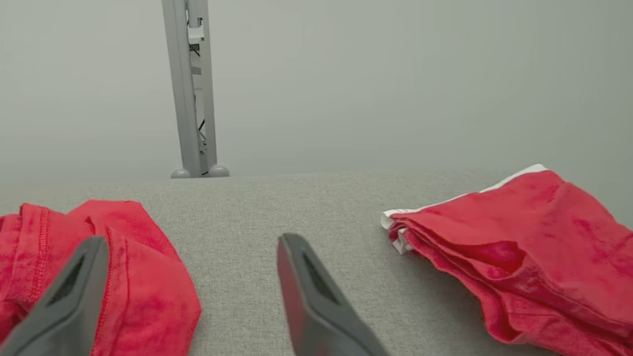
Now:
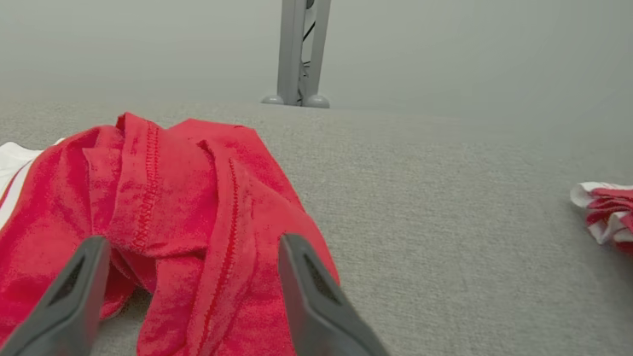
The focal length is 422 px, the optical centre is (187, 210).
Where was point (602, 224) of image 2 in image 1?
[398, 240]
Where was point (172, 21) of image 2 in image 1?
[83, 116]
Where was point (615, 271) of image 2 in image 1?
[411, 272]
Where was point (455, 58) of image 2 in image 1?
[320, 124]
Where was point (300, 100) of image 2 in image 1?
[204, 170]
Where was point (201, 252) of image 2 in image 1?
hidden
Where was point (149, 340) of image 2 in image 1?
out of view
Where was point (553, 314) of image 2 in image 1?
[362, 309]
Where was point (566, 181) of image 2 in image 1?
[382, 211]
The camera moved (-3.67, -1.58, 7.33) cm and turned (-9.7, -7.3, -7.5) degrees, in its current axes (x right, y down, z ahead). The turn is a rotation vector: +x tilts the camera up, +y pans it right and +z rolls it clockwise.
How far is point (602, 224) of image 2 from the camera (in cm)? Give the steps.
In image 1: (398, 240)
Lens distortion: too large to triangulate
Depth ≈ 24.4 cm
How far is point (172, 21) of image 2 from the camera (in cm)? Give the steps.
In image 1: (83, 116)
Lens distortion: small
Without the rotation = (83, 116) rotated by (9.7, 7.3, 7.5) degrees = (153, 30)
Shift in x = 153 - 172 = -19 px
Pixels from centre = 153 - 187 = -34 px
Depth = (focal length * move right - pixels from centre * move ahead) / shift = (422 * (-3.67) - (-34) * 7.33) / (-19) = (-1548.74 - (-249.22)) / (-19) = -1299.52 / (-19) = 68.4 cm
